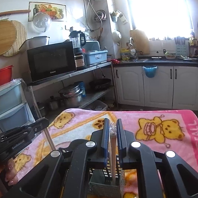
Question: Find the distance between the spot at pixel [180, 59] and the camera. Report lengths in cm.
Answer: 117.6 centimeters

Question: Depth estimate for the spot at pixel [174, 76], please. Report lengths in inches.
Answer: 44.3 inches

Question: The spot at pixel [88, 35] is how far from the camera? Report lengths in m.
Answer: 1.644 meters

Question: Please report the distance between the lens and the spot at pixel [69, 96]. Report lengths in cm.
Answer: 106.7 centimeters

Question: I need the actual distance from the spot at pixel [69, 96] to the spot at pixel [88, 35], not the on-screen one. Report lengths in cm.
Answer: 115.8 centimeters

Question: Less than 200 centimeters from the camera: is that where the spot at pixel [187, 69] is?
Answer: yes

